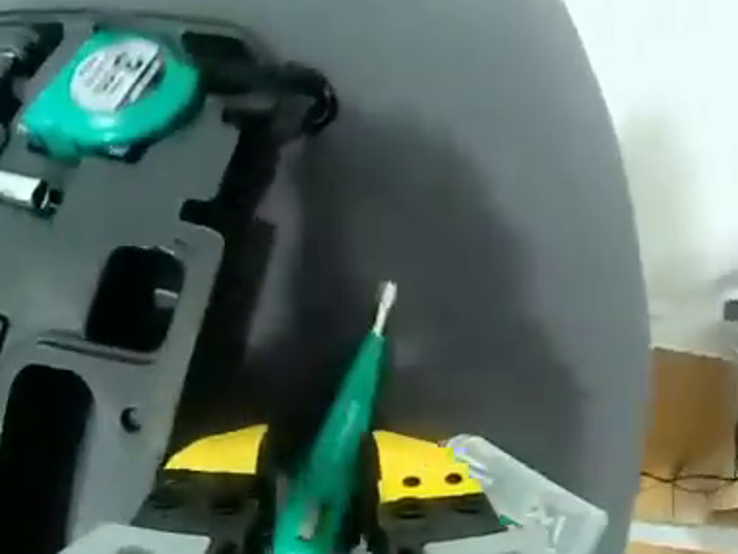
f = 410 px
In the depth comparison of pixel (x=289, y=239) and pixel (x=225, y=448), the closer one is pixel (x=225, y=448).
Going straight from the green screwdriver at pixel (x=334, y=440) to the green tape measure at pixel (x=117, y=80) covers 5.2 inches.
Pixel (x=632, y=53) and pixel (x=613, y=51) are 0.9 inches apart.
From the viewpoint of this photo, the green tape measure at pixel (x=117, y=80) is 4.2 inches away.
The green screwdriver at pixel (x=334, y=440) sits 4.0 inches from the camera.
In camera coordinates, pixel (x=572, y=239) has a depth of 6.4 inches.
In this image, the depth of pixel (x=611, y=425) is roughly 5.6 inches.
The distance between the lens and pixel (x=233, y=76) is 4.9 inches.
